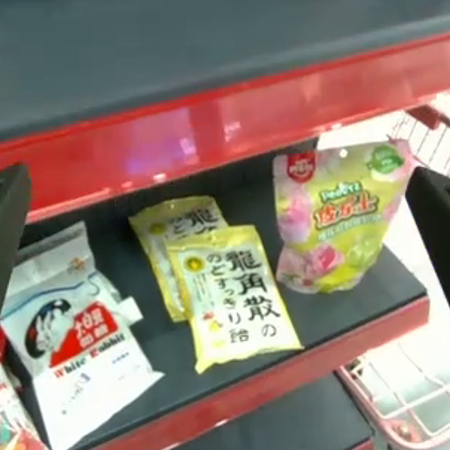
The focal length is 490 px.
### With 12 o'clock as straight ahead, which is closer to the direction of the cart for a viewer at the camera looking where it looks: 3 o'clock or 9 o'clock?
3 o'clock

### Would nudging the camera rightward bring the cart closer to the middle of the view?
yes

